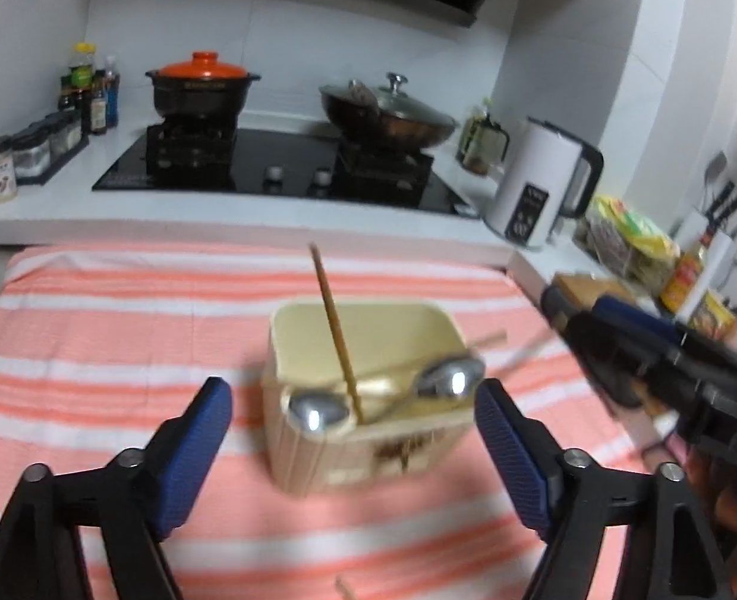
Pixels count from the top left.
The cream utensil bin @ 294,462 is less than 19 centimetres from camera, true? No.
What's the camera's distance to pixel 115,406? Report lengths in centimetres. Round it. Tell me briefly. Pixel 115,406 sits 29 centimetres from the camera.
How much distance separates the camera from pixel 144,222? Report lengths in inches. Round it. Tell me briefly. Pixel 144,222 lies at roughly 18 inches from the camera.
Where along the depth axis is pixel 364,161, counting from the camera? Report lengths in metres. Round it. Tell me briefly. The camera is separated from pixel 364,161 by 0.76 metres.
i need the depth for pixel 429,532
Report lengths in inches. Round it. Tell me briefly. Looking through the camera, pixel 429,532 is about 11 inches away.
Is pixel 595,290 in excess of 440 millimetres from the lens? Yes.
